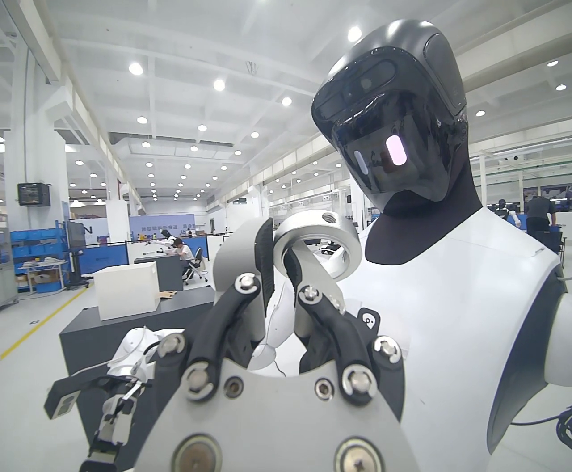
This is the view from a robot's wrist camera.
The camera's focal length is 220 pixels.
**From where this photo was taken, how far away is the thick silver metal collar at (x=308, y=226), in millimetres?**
~118 mm

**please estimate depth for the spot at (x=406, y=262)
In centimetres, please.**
~26.0 cm

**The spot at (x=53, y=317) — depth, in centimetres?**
~330.8 cm

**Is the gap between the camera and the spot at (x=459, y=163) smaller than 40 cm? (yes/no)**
yes

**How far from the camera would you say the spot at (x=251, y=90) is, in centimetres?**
~463.4 cm

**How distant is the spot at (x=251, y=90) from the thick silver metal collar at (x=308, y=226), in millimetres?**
~5628 mm

